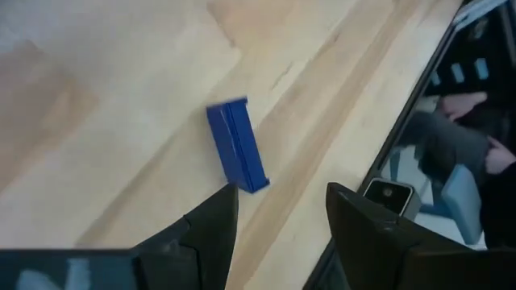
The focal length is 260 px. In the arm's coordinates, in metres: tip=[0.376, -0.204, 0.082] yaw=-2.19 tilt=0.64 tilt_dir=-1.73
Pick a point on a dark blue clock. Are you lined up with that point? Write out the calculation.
Dark blue clock: pixel (236, 145)
Going straight down, the gripper lands at: (202, 165)
Gap right in the image ≈ 0.012 m
Gap up in the image ≈ 0.016 m
Image right, in the arm's axes = (cos(yaw), sin(yaw)) = (cos(-2.19), sin(-2.19)) = (-0.580, -0.814)
Image up, in the arm's axes = (-sin(yaw), cos(yaw)) = (0.814, -0.580)
Move = gap right · image right + gap up · image up = 0.012 · (-0.580, -0.814) + 0.016 · (0.814, -0.580) = (0.006, -0.019) m
New position = tip + move = (0.376, -0.204) + (0.006, -0.019) = (0.382, -0.223) m
Length of the move = √(0.006² + (-0.019)²) = 0.01992 m
Lined up (within 0.02 m)? 0.01992 < 0.02, so yes
